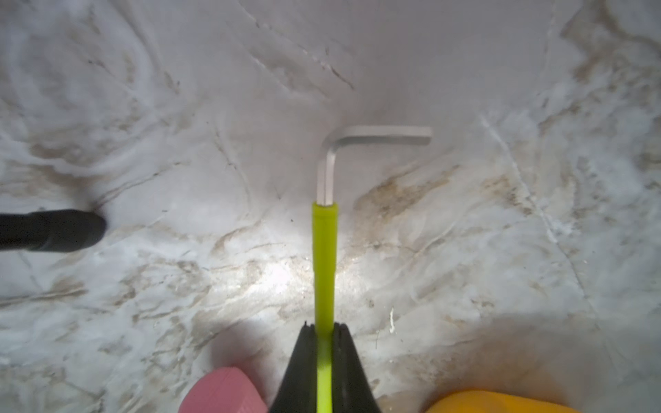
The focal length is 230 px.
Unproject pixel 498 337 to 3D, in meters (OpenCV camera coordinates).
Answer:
(0.116, 0.082, 0.155)

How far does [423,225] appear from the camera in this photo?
0.420ft

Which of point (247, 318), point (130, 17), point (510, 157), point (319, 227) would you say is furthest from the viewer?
point (247, 318)

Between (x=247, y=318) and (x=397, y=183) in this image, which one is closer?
(x=397, y=183)

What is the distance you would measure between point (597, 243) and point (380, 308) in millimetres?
132

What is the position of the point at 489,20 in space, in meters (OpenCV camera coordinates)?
(0.071, -0.074, 0.100)

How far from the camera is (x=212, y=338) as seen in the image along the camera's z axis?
5.69 inches

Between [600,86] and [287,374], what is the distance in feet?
0.586

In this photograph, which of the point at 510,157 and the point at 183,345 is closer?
the point at 510,157

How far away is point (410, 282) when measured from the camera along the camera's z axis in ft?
0.455

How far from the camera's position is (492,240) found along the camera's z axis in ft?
0.435

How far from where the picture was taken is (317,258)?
0.077 meters

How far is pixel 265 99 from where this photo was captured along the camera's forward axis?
105 millimetres

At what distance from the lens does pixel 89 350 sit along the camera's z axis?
143mm

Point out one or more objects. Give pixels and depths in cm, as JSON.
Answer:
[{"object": "hex key", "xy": [323, 257], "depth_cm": 7.6}]

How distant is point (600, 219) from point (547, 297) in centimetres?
5.2

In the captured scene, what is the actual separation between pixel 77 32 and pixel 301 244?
0.417ft

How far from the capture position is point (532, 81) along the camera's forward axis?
108 millimetres
